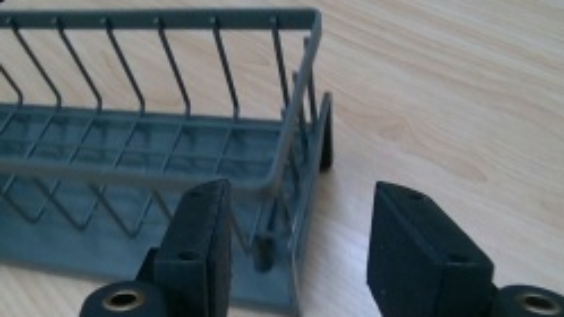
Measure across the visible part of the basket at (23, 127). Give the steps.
Actual size: about 13.5 cm
Opposite edges: (34, 266), (79, 12)
Apparent size = sqrt((79 - 34)^2 + (266 - 12)^2) = 258 px
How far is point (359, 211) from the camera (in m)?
0.262
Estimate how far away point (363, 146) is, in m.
0.286
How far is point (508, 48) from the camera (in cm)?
31.1
